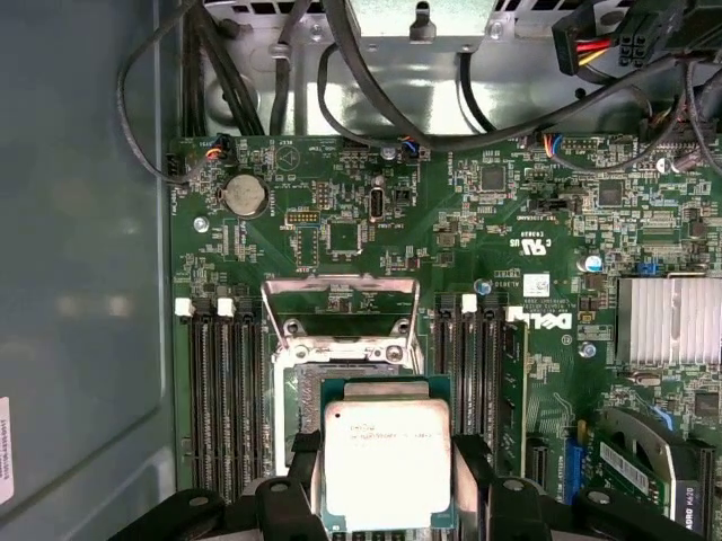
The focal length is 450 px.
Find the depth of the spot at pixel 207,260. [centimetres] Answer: ~22.7 centimetres
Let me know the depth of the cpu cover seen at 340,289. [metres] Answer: ~0.223 metres
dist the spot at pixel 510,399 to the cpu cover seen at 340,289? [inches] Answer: ~3.8 inches
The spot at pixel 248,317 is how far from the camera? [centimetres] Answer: ~22.1 centimetres
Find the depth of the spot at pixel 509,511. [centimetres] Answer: ~9.4 centimetres
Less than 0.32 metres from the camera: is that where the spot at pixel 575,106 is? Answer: yes
